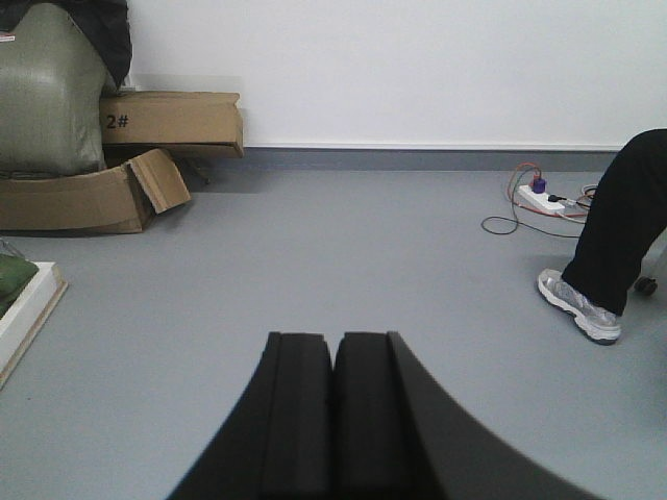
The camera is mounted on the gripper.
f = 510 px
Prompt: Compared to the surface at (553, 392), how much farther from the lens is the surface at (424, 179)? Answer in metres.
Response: 1.03 m

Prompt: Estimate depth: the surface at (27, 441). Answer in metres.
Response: 1.14 m

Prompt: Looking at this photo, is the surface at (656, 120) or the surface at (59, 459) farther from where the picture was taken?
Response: The surface at (656, 120)

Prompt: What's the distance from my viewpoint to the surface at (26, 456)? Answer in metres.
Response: 1.11 m

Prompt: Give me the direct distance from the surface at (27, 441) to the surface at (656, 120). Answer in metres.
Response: 2.57 m

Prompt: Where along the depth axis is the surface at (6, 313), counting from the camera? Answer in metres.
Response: 1.36 m

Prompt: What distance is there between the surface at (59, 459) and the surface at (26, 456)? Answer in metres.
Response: 0.08 m

